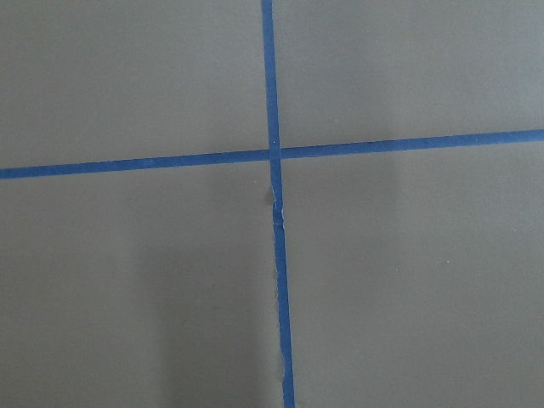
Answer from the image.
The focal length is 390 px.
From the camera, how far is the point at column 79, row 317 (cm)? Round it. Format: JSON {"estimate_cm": 37}
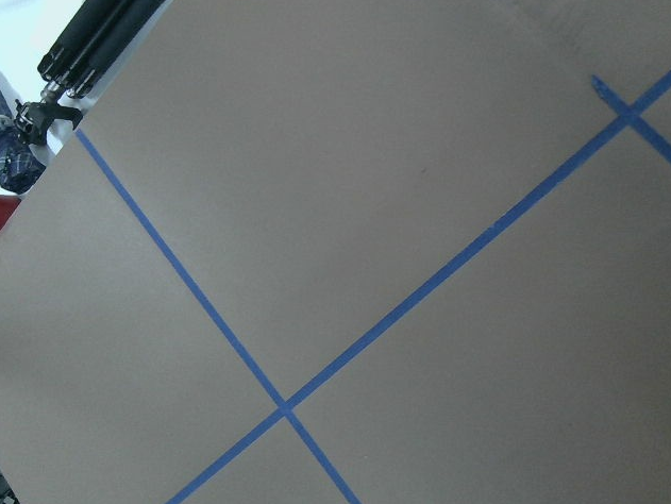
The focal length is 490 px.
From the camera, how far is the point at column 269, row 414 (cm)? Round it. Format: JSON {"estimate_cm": 50}
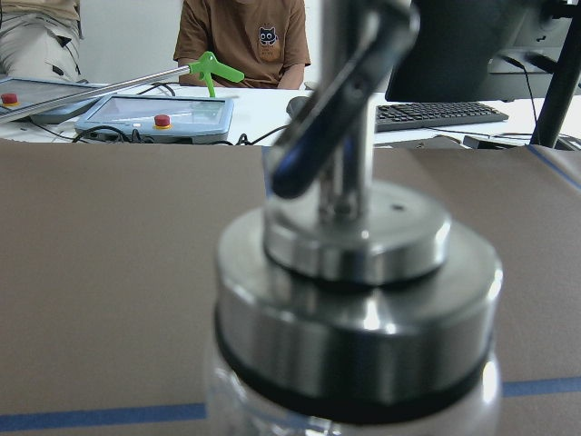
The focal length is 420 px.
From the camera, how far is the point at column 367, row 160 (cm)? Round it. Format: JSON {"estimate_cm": 16}
